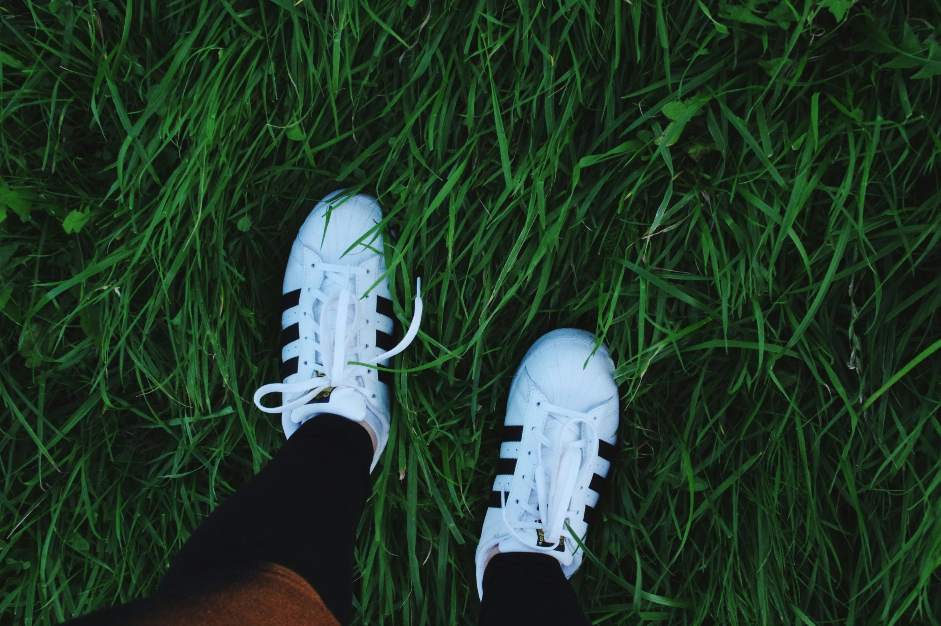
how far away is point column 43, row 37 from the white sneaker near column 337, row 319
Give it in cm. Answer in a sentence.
The distance of the white sneaker near column 337, row 319 from point column 43, row 37 is about 32.4 cm.
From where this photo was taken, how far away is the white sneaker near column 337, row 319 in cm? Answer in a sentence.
The camera's distance to the white sneaker near column 337, row 319 comes out to 57.0 cm.
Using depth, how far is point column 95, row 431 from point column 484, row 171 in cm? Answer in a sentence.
The segment joining point column 95, row 431 and point column 484, row 171 has a length of 39.9 cm.
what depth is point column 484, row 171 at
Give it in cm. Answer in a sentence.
The range from the camera to point column 484, row 171 is 52.9 cm.
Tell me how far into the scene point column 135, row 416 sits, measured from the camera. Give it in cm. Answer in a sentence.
From the look of it, point column 135, row 416 is 58.8 cm from the camera.
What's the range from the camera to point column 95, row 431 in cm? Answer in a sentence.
The camera depth at point column 95, row 431 is 57.3 cm.
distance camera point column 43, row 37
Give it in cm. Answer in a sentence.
The depth of point column 43, row 37 is 53.4 cm.
